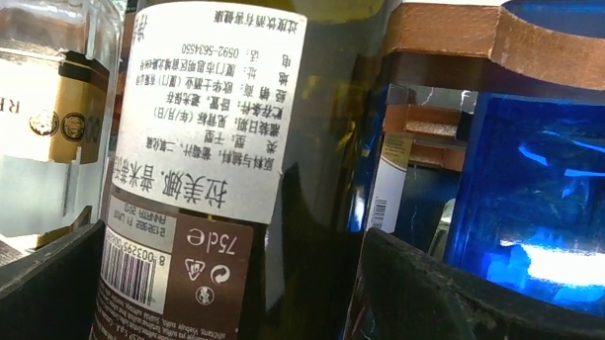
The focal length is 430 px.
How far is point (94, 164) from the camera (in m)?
0.160
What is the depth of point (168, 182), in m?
0.099
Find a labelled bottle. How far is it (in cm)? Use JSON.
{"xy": [12, 18], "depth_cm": 13.7}
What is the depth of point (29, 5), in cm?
13.8
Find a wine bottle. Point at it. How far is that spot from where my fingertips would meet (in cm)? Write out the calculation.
Where the fingertips would meet: at (232, 232), depth ≈ 14.9 cm
Wine bottle: at (251, 108), depth ≈ 9.6 cm
Ahead = object depth − fingertip depth = 9.6 − 14.9 = -5.3 cm
Right of the fingertips ≈ 0.5 cm
Down from the fingertips ≈ -3.4 cm
Total distance = √(ahead² + right² + down²) = √((-5.3)² + 0.5² + (-3.4)²) = 6.3 cm
